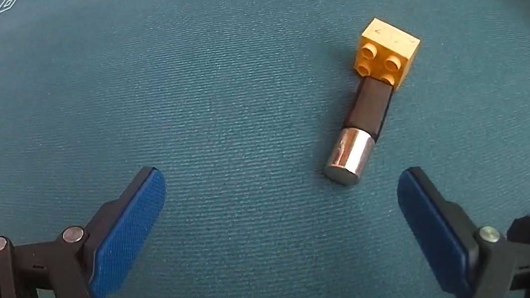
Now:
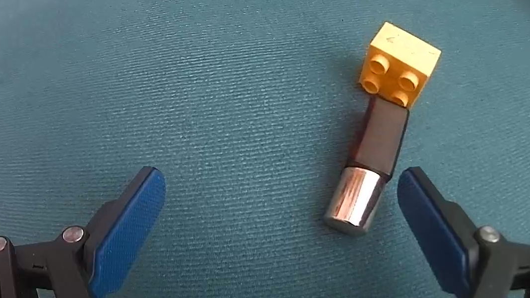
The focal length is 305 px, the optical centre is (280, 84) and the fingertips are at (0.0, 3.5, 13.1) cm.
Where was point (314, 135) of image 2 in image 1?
[317, 108]
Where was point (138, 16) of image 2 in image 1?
[154, 20]
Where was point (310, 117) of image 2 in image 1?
[314, 95]
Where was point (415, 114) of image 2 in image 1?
[401, 94]
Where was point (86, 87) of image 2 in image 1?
[100, 87]
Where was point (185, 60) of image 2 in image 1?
[201, 56]
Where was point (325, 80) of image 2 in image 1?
[327, 66]
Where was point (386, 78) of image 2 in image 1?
[376, 63]
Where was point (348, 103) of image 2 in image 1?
[345, 84]
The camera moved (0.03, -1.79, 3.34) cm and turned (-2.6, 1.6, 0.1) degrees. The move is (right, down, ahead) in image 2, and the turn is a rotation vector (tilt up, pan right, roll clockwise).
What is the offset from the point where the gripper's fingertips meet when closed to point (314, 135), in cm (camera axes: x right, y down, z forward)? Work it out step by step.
In image 1: (317, 108)
Lens distortion: small
Without the rotation = (317, 108) rotated by (2.6, -1.6, -0.1) degrees = (308, 94)
Shift in y = 94 - 135 = -41 px
Pixels from centre = 94 - 84 = 10 px
Depth = (focal length · move down - pixels from centre · move ahead) / shift = (305 · (-1.79) - 10 · 3.34) / (-41) = (-545.95 - 33.4) / (-41) = -579.35 / (-41) = 14.1 cm
Right of the camera = (x - centre x) · depth / focal length = (314 - 280) · 14.1 / 305 = 1.6 cm
Down from the camera = (y - centre y) · depth / focal length = (135 - 84) · 14.1 / 305 = 2.4 cm
Offset = (right, down, depth) - fingertips = (1.6, 2.4, 14.1) - (0.0, 3.5, 13.1) = (1.6, -1.1, 1.0) cm
If I closed now, would that point be between the fingertips? maybe
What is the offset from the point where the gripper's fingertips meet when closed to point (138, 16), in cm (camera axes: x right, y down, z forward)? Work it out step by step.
In image 1: (154, 20)
Lens distortion: too large to triangulate
Estimated depth ≈ 20.0 cm
Right of the camera ≈ -10.2 cm
Down from the camera ≈ -5.0 cm
Offset = (right, down, depth) - fingertips = (-10.2, -5.0, 20.0) - (0.0, 3.5, 13.1) = (-10.2, -8.5, 6.9) cm
If I closed now, would that point be between the fingertips? no
